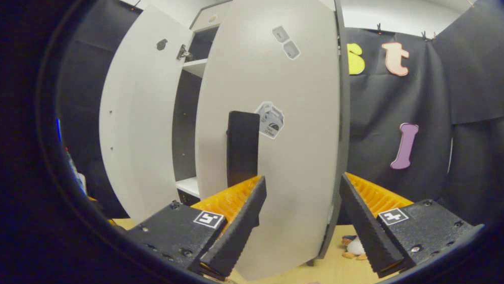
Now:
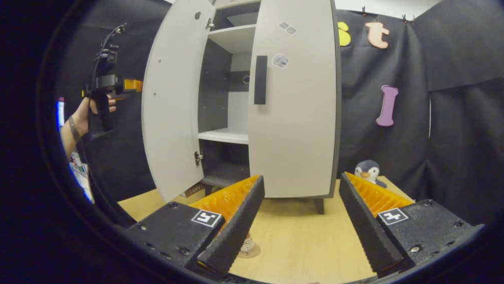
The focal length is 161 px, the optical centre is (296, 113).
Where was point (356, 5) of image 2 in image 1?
[371, 22]
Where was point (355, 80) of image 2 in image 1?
[369, 116]
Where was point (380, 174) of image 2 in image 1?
hidden
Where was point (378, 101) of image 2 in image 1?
[395, 141]
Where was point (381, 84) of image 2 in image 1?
[399, 122]
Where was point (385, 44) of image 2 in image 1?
[405, 71]
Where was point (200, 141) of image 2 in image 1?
[178, 191]
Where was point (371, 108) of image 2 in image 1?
[386, 150]
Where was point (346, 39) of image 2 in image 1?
[359, 66]
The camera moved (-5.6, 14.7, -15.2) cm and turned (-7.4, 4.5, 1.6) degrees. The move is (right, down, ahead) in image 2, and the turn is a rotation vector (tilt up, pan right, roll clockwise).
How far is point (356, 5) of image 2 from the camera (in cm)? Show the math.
In image 1: (371, 22)
Lens distortion: too large to triangulate
Estimated depth ≈ 98.6 cm
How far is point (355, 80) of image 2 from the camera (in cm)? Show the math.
In image 1: (369, 116)
Lens distortion: too large to triangulate
Estimated depth ≈ 96.8 cm
